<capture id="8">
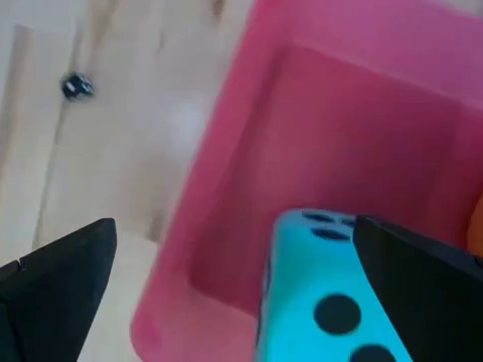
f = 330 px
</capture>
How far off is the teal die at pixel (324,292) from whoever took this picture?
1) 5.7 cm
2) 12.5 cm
2
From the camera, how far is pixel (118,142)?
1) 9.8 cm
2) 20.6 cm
2
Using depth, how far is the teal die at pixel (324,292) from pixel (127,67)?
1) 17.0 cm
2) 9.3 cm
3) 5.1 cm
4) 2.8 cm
1
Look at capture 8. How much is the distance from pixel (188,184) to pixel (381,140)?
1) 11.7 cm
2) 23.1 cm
1
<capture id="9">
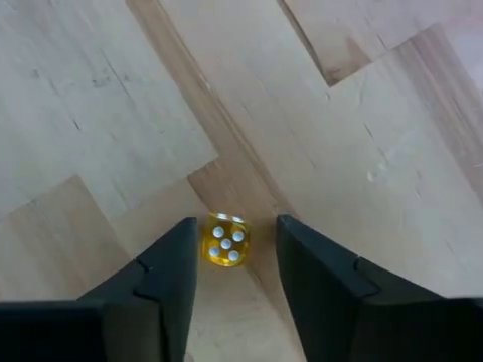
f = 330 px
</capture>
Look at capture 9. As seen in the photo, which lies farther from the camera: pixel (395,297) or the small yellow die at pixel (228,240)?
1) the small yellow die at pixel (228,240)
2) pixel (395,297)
1
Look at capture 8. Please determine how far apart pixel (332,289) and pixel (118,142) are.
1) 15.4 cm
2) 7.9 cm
1
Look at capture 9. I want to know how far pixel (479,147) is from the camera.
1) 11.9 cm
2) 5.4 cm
1
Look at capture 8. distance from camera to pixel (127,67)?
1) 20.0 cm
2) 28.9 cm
1
